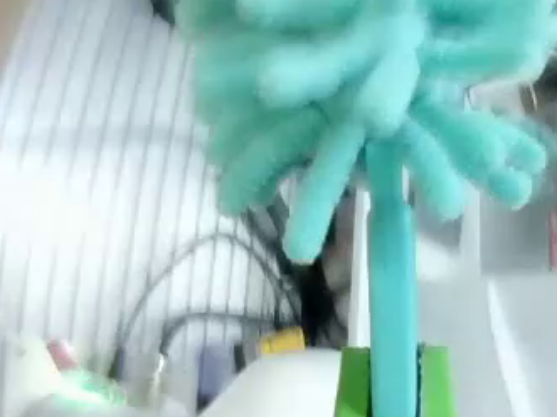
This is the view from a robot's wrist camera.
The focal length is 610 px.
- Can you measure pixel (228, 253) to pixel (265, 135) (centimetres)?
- I'd say 67.8 centimetres.
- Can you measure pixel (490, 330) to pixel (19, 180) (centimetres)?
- I'd say 52.3 centimetres.
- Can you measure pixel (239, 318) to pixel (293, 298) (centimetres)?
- I'd say 10.5 centimetres.
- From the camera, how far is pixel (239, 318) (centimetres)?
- That's 77.8 centimetres.
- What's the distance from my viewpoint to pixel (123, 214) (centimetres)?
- Its depth is about 70.0 centimetres.
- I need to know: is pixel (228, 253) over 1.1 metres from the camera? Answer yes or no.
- no
